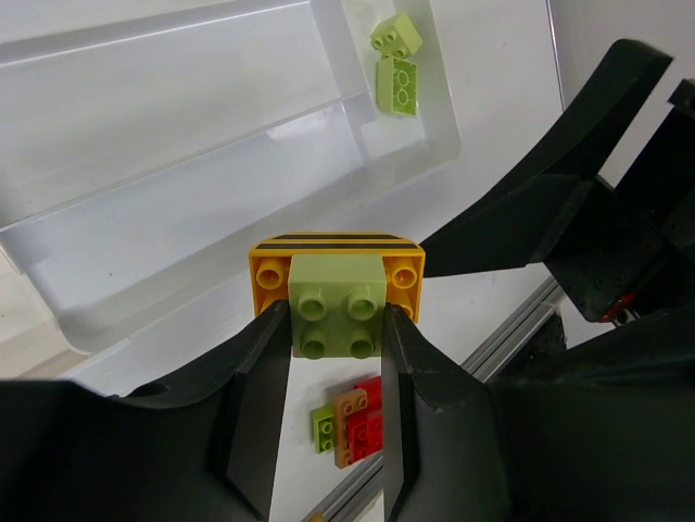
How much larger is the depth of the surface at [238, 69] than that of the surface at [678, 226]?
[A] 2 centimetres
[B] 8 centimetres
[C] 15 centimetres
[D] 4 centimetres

[C]

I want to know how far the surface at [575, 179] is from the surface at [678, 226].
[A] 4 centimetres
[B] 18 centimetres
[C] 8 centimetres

[A]

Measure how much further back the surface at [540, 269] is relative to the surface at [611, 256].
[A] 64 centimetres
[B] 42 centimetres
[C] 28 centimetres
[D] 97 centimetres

[B]

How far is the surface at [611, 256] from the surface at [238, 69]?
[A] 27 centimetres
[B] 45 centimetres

[A]

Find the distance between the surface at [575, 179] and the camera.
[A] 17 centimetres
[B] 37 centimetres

[A]

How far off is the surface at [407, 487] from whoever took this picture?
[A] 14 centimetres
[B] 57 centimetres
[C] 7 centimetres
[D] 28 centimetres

[C]

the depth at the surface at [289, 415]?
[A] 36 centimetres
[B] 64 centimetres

[A]

